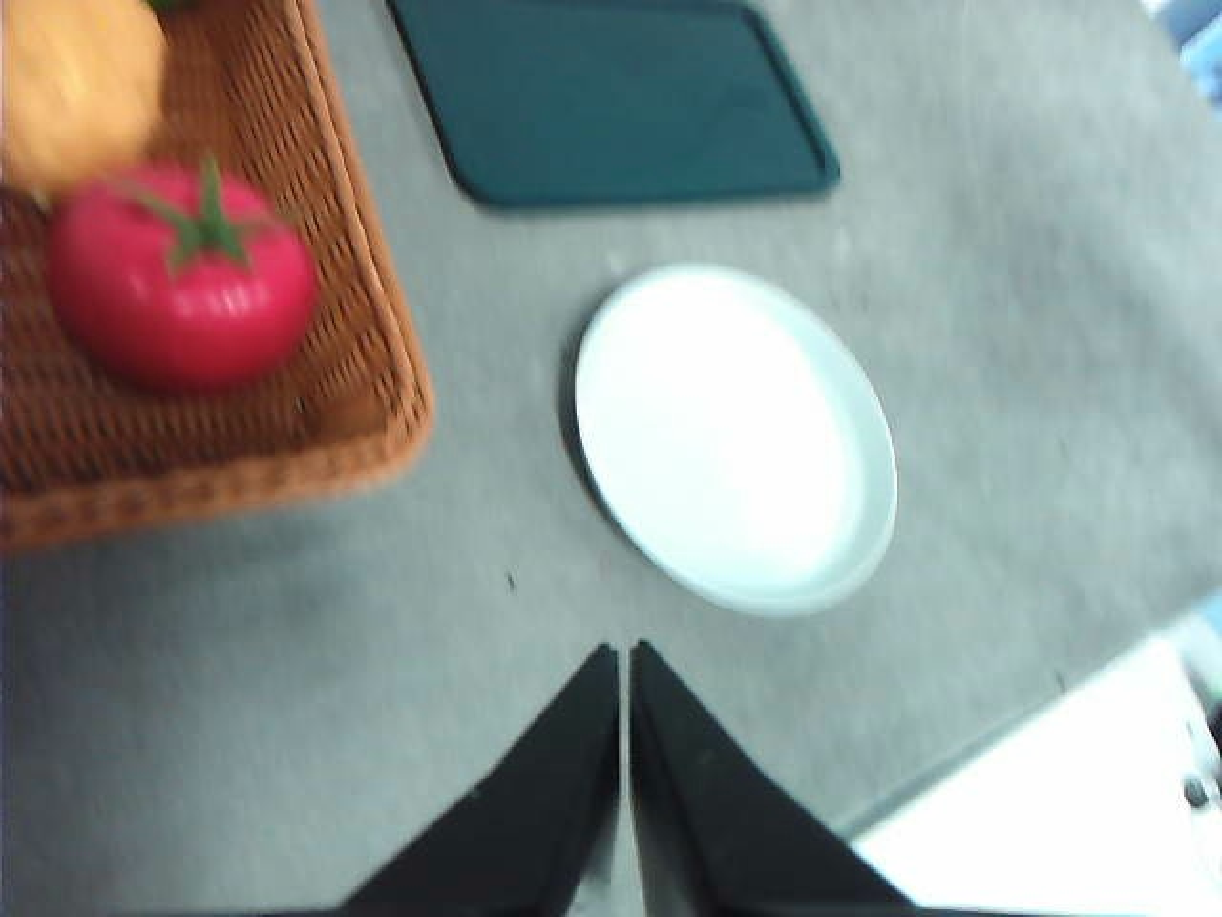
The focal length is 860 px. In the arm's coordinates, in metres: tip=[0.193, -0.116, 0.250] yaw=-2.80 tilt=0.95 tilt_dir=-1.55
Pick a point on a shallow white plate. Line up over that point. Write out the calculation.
Shallow white plate: at (736, 438)
Where the gripper would land: (374, 847)
Error right in the picture ≈ 0.155 m
Error up in the picture ≈ 0.197 m
Picture right, in the arm's axes = (cos(yaw), sin(yaw)) = (cos(-2.80), sin(-2.80)) = (-0.942, -0.335)
Picture up, in the arm's axes = (-sin(yaw), cos(yaw)) = (0.335, -0.942)
Move = error right × picture right + error up × picture up = 0.155 × (-0.942, -0.335) + 0.197 × (0.335, -0.942) = (-0.080, -0.237) m
Goal = tip + move = (0.193, -0.116) + (-0.080, -0.237) = (0.113, -0.353) m
Distance to move = √((-0.080)² + (-0.237)²) = 0.250 m
Lined up to begin with (within 0.02 m)? 0.250 ≥ 0.02, so no
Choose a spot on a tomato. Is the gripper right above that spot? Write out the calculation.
Tomato: at (180, 281)
Where the gripper would land: (374, 847)
Error right in the picture ≈ -0.095 m
Error up in the picture ≈ 0.151 m
Picture right, in the arm's axes = (cos(yaw), sin(yaw)) = (cos(-2.80), sin(-2.80)) = (-0.942, -0.335)
Picture up, in the arm's axes = (-sin(yaw), cos(yaw)) = (0.335, -0.942)
Move = error right × picture right + error up × picture up = -0.095 × (-0.942, -0.335) + 0.151 × (0.335, -0.942) = (0.140, -0.110) m
Goal = tip + move = (0.193, -0.116) + (0.140, -0.110) = (0.333, -0.226) m
Distance to move = √(0.140² + (-0.110)²) = 0.178 m
Lined up (within 0.02 m)? 0.178 ≥ 0.02, so no
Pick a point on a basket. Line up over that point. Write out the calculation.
Basket: at (104, 457)
Where the gripper would land: (374, 847)
Error right in the picture ≈ -0.115 m
Error up in the picture ≈ 0.122 m
Picture right, in the arm's axes = (cos(yaw), sin(yaw)) = (cos(-2.80), sin(-2.80)) = (-0.942, -0.335)
Picture up, in the arm's axes = (-sin(yaw), cos(yaw)) = (0.335, -0.942)
Move = error right × picture right + error up × picture up = -0.115 × (-0.942, -0.335) + 0.122 × (0.335, -0.942) = (0.149, -0.076) m
Goal = tip + move = (0.193, -0.116) + (0.149, -0.076) = (0.342, -0.192) m
Distance to move = √(0.149² + (-0.076)²) = 0.167 m
Lined up to begin with (within 0.02 m)? 0.167 ≥ 0.02, so no
